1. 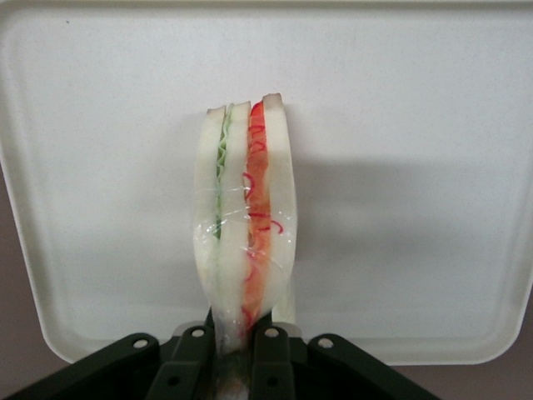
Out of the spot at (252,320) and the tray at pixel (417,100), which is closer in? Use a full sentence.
Between the spot at (252,320) and the tray at pixel (417,100), the one more in the foreground is the spot at (252,320).
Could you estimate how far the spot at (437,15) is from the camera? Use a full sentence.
From the look of it, the spot at (437,15) is 7.9 inches from the camera.
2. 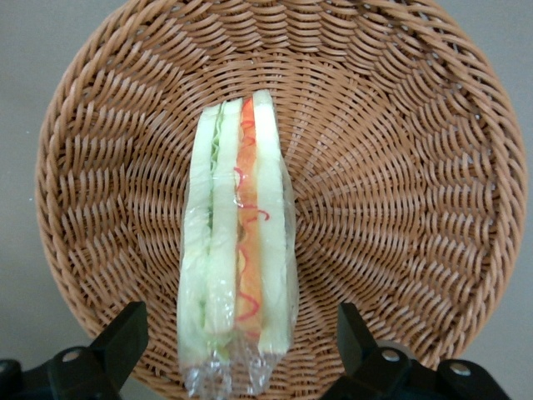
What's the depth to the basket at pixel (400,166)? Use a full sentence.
The distance from the camera to the basket at pixel (400,166) is 8.8 inches.
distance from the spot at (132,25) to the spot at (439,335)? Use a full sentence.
The estimated distance from the spot at (439,335) to the spot at (132,25) is 10.2 inches.
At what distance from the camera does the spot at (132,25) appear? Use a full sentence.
From the lens, the spot at (132,25) is about 6.8 inches away.
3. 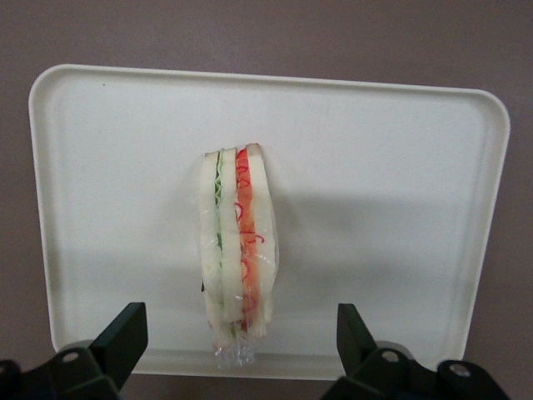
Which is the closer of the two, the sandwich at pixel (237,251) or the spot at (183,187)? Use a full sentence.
Between the sandwich at pixel (237,251) and the spot at (183,187), the one more in the foreground is the sandwich at pixel (237,251).
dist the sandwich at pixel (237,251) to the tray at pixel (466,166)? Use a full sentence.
distance from the sandwich at pixel (237,251) to the tray at pixel (466,166) is roughly 8.0 inches
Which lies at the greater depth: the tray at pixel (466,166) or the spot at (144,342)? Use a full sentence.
Looking at the tray at pixel (466,166) and the spot at (144,342), the one further back is the tray at pixel (466,166).
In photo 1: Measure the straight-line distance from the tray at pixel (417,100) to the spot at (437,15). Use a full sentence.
The distance of the tray at pixel (417,100) from the spot at (437,15) is about 2.0 inches.
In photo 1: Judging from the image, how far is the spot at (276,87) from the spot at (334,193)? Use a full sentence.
The estimated distance from the spot at (334,193) to the spot at (276,87) is 3.3 inches.
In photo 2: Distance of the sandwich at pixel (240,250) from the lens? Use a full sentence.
From the look of it, the sandwich at pixel (240,250) is 5.7 inches from the camera.
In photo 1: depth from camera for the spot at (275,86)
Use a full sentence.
The camera sees the spot at (275,86) at a depth of 8.3 inches.
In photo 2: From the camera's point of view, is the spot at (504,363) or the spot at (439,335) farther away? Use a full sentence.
Between the spot at (439,335) and the spot at (504,363), the greater distance from the camera belongs to the spot at (504,363).
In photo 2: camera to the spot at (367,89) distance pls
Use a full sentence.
The range from the camera to the spot at (367,89) is 8.5 inches.
